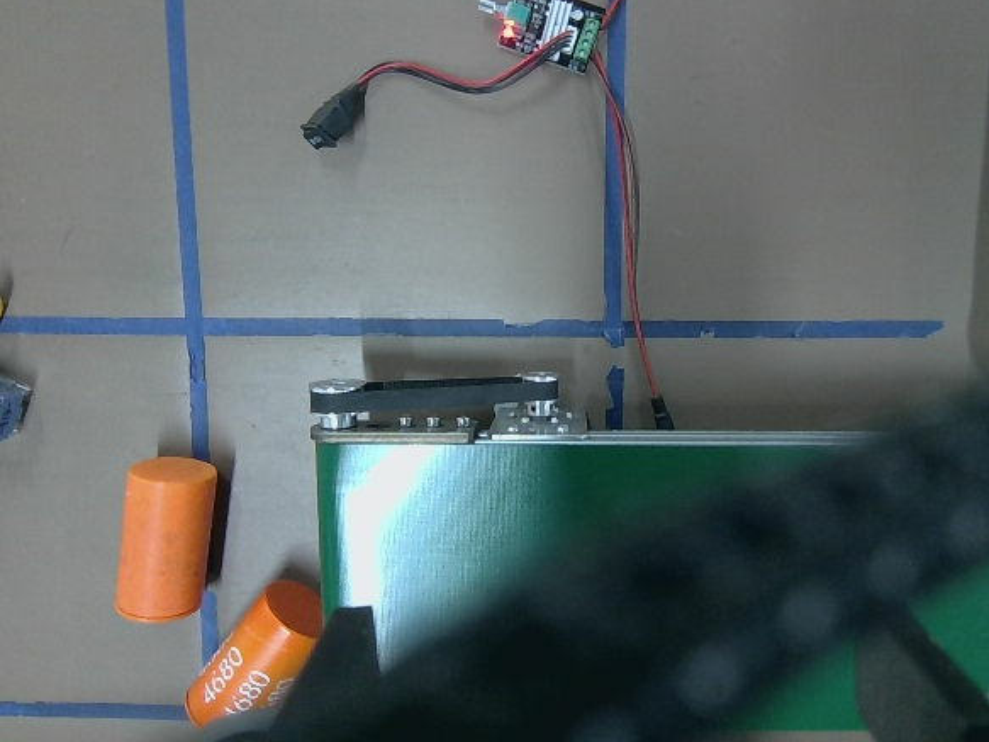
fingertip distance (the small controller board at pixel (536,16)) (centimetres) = 34.8
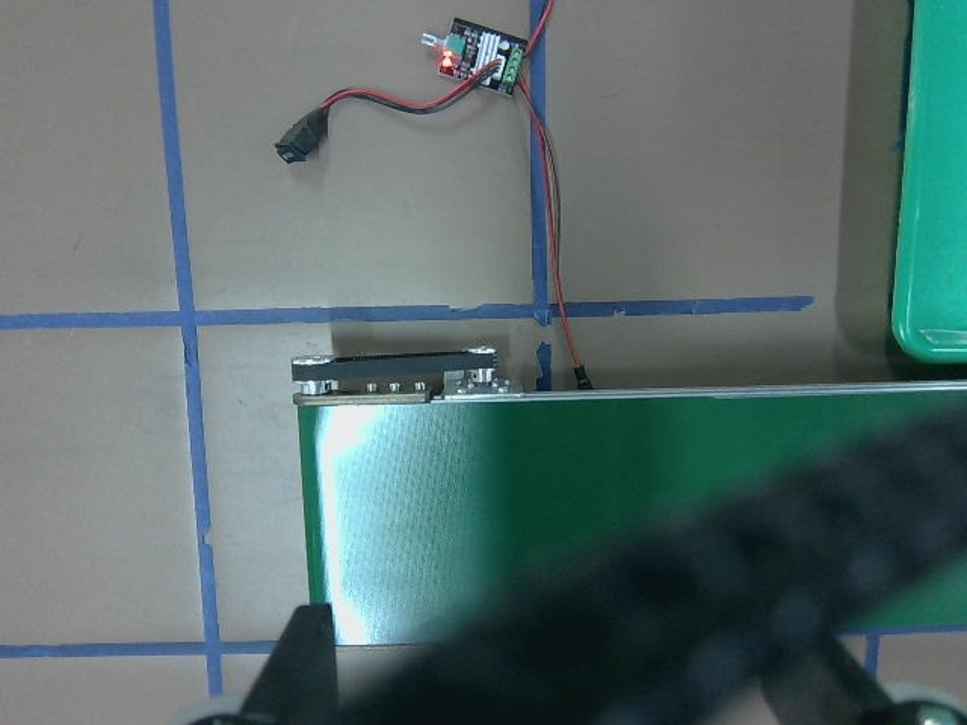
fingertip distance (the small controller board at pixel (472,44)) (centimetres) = 38.9
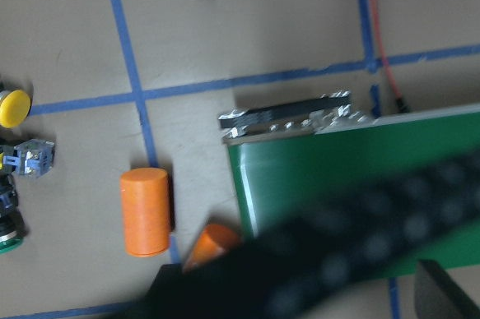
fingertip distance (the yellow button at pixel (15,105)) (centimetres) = 34.4
